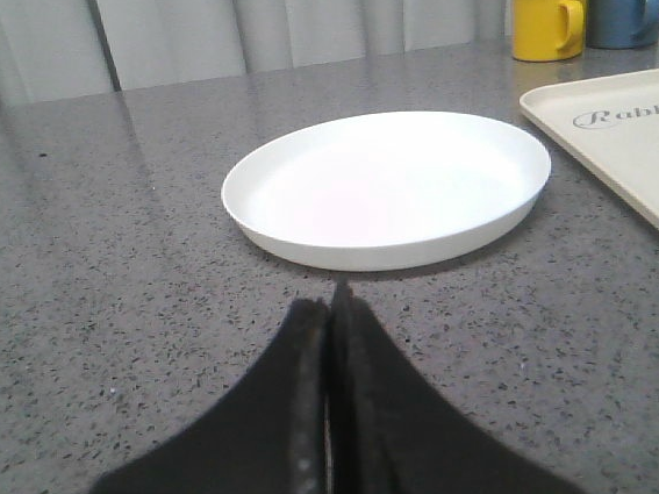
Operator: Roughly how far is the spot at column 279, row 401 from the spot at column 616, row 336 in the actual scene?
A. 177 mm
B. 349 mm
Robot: A.
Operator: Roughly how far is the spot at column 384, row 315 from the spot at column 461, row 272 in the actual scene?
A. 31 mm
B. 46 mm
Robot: B.
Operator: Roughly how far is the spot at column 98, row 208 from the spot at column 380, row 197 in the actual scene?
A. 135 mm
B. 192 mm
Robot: B.
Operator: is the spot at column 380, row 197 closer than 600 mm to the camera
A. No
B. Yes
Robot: B.
